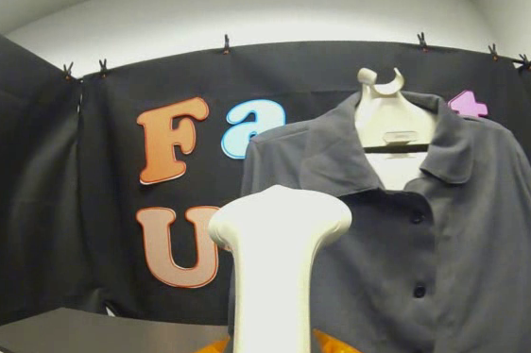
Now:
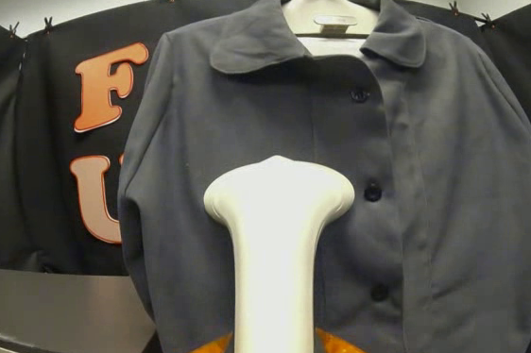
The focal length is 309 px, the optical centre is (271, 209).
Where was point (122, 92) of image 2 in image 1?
[185, 148]
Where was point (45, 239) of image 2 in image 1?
[108, 278]
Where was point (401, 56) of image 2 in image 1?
[451, 174]
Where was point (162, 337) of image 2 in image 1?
out of view
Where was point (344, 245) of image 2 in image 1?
[394, 326]
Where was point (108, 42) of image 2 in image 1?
[167, 93]
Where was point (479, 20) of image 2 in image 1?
[517, 61]
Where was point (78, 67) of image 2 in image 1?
[140, 118]
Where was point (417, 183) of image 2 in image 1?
[452, 282]
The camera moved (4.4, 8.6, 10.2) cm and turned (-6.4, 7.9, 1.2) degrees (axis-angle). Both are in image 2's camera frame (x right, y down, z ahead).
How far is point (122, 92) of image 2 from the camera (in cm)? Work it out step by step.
Match in image 1: (185, 148)
Lens distortion: too large to triangulate
Estimated depth ≈ 89.4 cm
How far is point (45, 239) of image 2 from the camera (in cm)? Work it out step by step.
Match in image 1: (108, 278)
Lens distortion: too large to triangulate
Estimated depth ≈ 89.4 cm
